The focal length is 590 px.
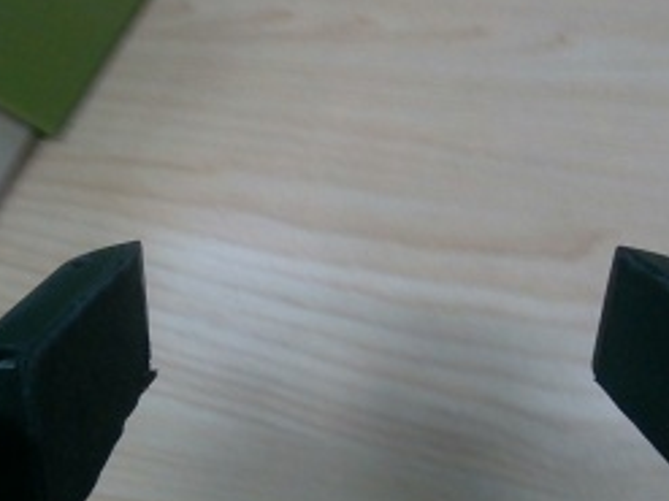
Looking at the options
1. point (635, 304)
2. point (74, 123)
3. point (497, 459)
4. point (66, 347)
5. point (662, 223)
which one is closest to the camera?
point (66, 347)

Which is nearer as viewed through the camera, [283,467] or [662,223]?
[283,467]

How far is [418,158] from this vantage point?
0.698ft

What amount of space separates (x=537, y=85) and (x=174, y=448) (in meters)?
0.184

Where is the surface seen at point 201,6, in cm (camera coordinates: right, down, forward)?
(-6.3, -11.5, 27.4)

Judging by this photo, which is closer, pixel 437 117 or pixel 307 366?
pixel 307 366

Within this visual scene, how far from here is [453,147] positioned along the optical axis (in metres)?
0.214

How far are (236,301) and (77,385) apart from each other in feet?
0.360

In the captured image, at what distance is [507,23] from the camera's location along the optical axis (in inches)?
9.94

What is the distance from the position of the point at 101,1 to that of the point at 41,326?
0.213 m

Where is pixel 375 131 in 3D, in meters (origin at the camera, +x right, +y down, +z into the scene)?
(0.015, -0.045, 0.221)

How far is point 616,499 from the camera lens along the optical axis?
0.146 meters

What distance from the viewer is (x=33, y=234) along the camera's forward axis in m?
0.203

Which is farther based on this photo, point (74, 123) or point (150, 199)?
point (74, 123)

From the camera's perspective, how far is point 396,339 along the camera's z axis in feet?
0.569

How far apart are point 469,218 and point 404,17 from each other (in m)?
0.112

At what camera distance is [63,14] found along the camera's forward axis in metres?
0.219

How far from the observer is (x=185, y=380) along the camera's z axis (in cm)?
17.0

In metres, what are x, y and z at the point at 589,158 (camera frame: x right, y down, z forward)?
(0.088, -0.032, 0.208)

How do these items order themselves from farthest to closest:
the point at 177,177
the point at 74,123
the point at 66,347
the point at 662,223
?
the point at 74,123, the point at 177,177, the point at 662,223, the point at 66,347

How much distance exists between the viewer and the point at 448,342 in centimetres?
17.2

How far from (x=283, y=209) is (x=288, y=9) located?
0.116m

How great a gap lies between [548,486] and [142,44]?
23.4 cm
